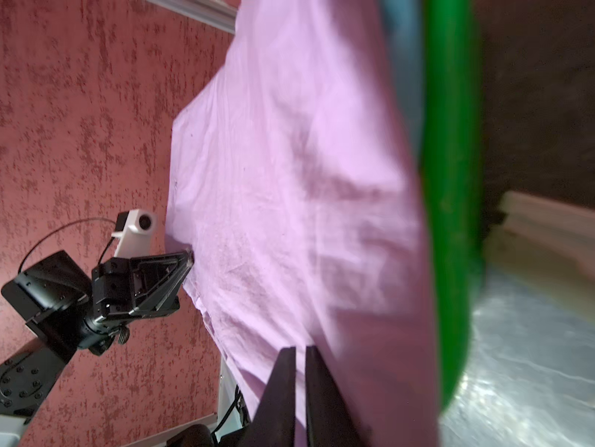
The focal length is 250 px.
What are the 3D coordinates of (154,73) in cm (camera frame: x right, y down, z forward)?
(-31.6, -30.9, 54.8)

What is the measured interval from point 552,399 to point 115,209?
0.697 metres

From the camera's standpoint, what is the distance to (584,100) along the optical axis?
12.0 centimetres

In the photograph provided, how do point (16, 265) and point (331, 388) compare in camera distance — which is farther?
point (16, 265)

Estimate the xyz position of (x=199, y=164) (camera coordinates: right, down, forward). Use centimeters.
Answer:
(-11.7, -6.6, 29.9)

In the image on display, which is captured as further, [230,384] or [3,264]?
[230,384]

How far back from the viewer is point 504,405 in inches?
5.83

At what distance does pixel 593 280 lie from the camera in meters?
0.101

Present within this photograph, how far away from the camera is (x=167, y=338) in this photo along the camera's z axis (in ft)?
2.167

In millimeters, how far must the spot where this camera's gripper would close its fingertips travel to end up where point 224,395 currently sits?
757

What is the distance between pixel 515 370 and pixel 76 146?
0.716 m

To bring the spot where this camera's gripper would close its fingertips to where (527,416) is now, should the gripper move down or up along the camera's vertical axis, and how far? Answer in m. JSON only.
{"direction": "down", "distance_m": 0.050}

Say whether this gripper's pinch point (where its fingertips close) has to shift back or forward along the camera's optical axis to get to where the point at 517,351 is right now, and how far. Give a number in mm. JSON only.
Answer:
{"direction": "forward", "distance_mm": 47}

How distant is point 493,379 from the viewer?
153mm

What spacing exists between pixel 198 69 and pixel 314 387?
688 millimetres

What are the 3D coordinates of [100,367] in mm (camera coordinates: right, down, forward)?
(-465, 315, 592)

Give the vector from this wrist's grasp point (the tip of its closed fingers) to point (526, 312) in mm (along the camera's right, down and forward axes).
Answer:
(126, -4, 43)

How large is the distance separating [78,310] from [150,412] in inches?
19.86

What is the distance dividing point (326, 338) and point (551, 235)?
0.110 metres

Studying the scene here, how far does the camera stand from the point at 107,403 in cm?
61.4

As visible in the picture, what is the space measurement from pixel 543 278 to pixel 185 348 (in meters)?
0.772

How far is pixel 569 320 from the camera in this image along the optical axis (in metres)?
0.124

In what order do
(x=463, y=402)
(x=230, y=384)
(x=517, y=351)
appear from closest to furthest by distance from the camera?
1. (x=517, y=351)
2. (x=463, y=402)
3. (x=230, y=384)

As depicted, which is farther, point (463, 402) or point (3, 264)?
point (3, 264)

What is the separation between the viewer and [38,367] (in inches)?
11.98

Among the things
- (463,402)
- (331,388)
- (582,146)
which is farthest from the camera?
(463,402)

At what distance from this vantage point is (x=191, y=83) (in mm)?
589
